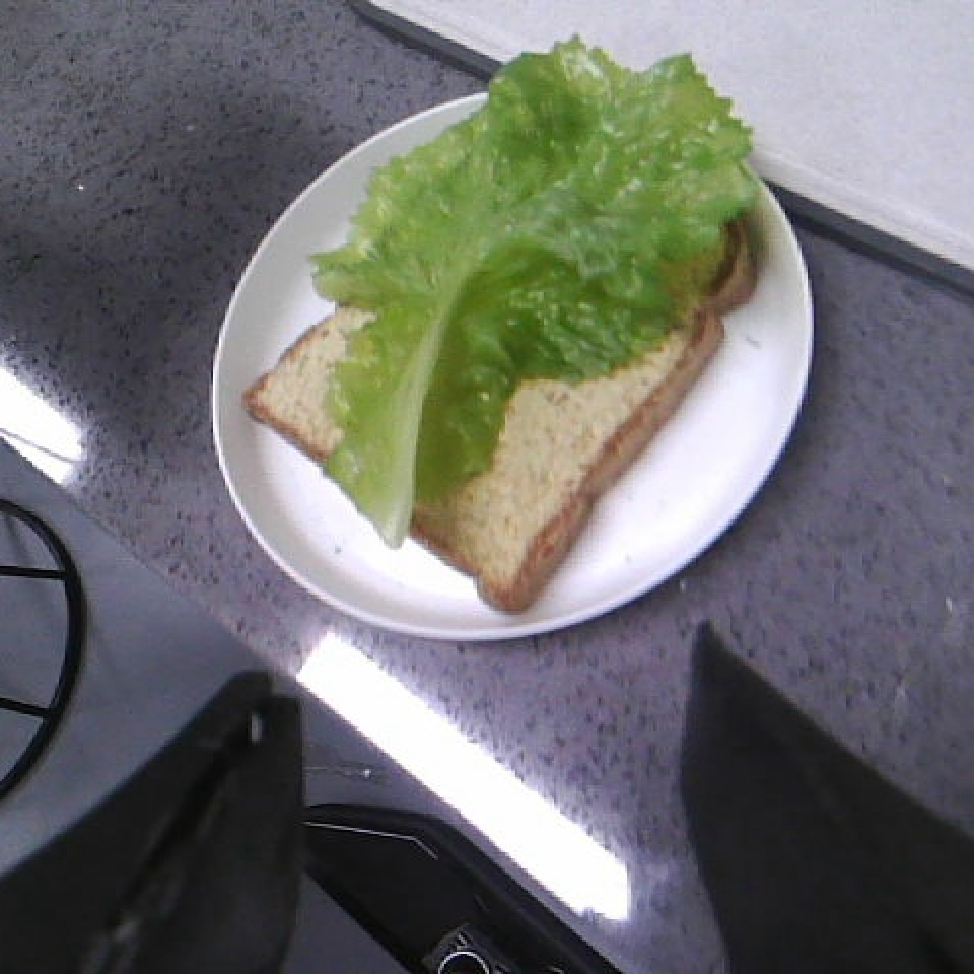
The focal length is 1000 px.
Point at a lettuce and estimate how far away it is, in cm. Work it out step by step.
Position in the image: (516, 252)
Edges: (329, 409), (716, 93)
Size in the image = √((716 - 329)² + (409 - 93)²) = 500 px
True size ≈ 13.9 cm
Depth = focal length × true size / size in the image = 1000 × 13.9 / 500 = 27.8 cm
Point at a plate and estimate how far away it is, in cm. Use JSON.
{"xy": [701, 471], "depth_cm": 28.1}
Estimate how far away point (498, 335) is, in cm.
28.5
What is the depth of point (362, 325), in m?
0.301
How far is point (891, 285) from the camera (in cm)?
29.5
